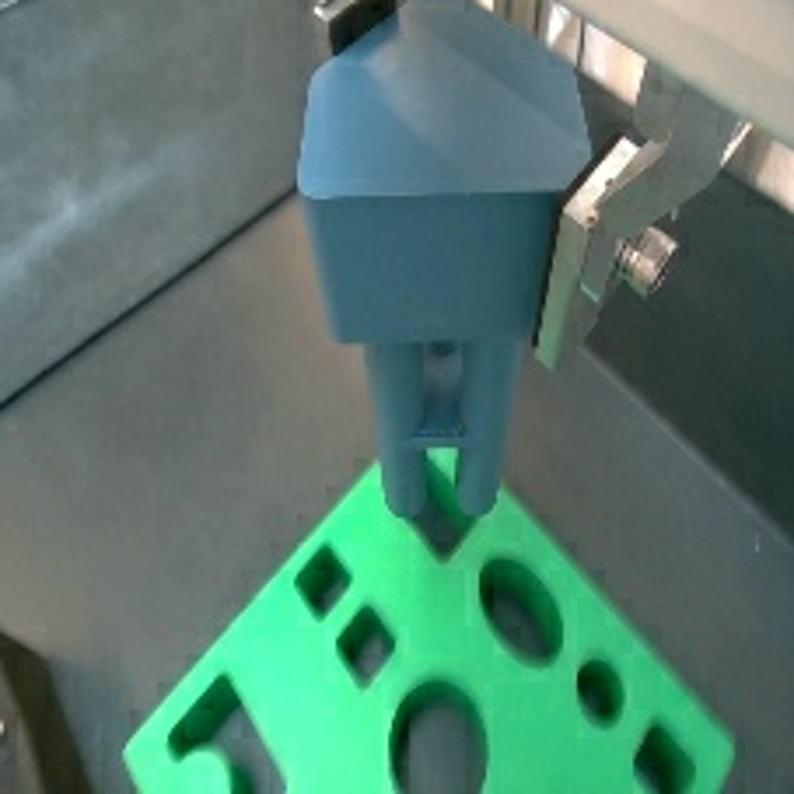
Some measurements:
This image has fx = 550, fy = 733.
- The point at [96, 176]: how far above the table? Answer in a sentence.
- Relative to the table, the height of the point at [96, 176] is 8.0 centimetres.
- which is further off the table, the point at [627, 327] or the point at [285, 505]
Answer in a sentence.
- Of the point at [627, 327] and the point at [285, 505], the point at [627, 327] is higher.
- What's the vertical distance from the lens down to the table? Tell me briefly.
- The camera is 37.4 centimetres above the table.
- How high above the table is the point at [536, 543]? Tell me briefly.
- The point at [536, 543] is 5.0 centimetres above the table.
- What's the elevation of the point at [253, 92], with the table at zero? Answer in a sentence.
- Measured up from the table, the point at [253, 92] is at 6.5 centimetres.
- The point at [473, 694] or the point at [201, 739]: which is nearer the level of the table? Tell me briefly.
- The one that's lower is the point at [201, 739].
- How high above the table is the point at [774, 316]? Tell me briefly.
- The point at [774, 316] is 11.7 centimetres above the table.
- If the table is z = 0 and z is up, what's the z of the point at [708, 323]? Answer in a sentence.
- Relative to the table, the height of the point at [708, 323] is 8.7 centimetres.
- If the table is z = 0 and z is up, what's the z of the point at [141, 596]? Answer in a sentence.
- Relative to the table, the height of the point at [141, 596] is 0.0 centimetres.
